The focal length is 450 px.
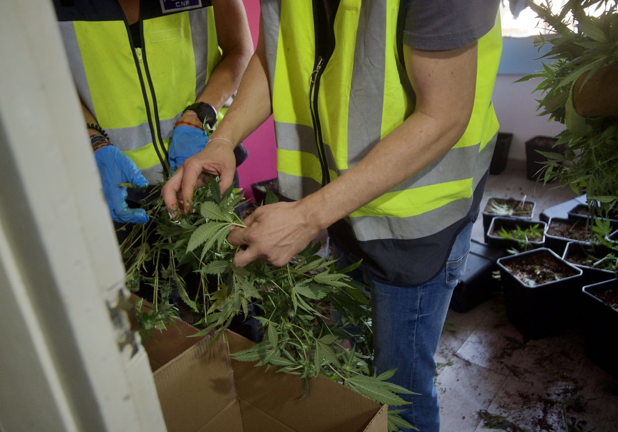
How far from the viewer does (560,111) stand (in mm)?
1372

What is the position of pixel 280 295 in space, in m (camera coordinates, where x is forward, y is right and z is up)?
(1.05, -0.07, -0.19)

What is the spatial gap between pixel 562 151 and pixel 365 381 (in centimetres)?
354

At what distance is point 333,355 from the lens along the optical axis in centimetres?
103

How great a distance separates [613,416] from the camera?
73.9 inches

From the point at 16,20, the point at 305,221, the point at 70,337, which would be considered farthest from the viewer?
the point at 305,221

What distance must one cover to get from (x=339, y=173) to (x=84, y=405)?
0.80 metres

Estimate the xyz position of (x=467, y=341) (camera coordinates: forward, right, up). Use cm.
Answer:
(237, 83, -66)

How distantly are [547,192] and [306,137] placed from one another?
11.1ft

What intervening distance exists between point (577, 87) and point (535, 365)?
154 centimetres

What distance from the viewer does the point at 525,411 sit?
1946mm

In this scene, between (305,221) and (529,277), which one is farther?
(529,277)

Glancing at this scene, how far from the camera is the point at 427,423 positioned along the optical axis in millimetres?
1284

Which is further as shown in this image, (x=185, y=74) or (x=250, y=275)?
(x=185, y=74)

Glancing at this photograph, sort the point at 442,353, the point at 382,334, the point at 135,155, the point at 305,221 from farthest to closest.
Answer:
the point at 442,353 > the point at 135,155 > the point at 382,334 > the point at 305,221

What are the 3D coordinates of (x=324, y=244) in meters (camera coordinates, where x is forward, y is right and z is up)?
(3.30, 0.11, -0.20)

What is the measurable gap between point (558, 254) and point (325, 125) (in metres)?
2.25

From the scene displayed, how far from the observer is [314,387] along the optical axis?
102cm

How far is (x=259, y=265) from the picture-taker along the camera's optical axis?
3.38 feet

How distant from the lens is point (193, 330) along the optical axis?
117cm

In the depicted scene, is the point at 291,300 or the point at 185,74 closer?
the point at 291,300

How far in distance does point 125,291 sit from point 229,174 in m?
0.77

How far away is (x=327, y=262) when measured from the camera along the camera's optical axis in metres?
1.05
